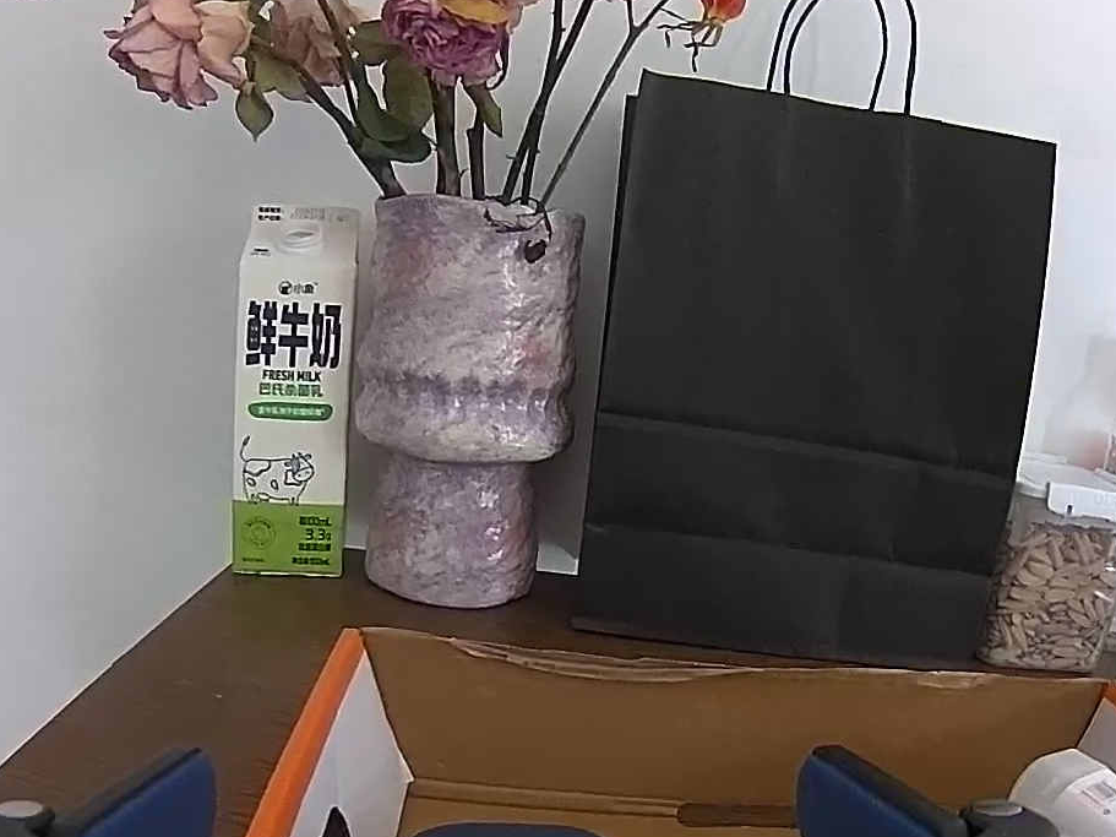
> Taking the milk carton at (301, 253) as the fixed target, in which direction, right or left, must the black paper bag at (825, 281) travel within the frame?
Left.
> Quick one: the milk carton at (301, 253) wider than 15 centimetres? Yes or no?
No.
